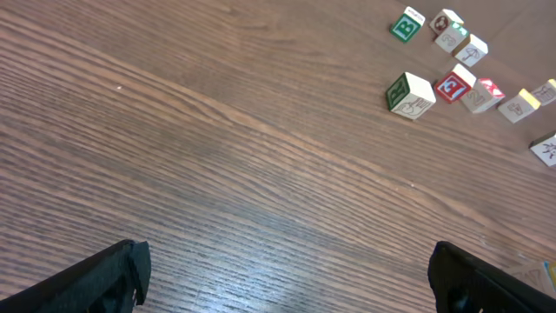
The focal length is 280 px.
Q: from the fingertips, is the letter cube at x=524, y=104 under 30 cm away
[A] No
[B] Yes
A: [A] No
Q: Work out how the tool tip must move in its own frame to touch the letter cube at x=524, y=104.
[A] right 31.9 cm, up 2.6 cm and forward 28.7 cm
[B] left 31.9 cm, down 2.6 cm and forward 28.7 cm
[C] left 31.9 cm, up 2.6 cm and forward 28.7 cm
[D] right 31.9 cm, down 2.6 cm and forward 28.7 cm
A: [D] right 31.9 cm, down 2.6 cm and forward 28.7 cm
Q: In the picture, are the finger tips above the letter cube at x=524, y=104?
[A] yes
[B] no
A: [B] no
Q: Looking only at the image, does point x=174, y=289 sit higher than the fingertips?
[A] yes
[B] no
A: [B] no
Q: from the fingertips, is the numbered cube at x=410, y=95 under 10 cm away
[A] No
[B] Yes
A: [A] No
